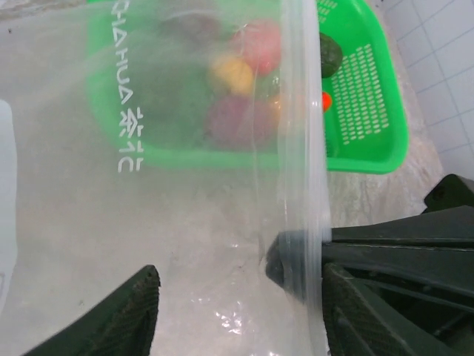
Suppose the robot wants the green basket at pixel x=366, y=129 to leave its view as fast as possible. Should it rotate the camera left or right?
left

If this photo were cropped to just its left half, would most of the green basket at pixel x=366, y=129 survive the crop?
no

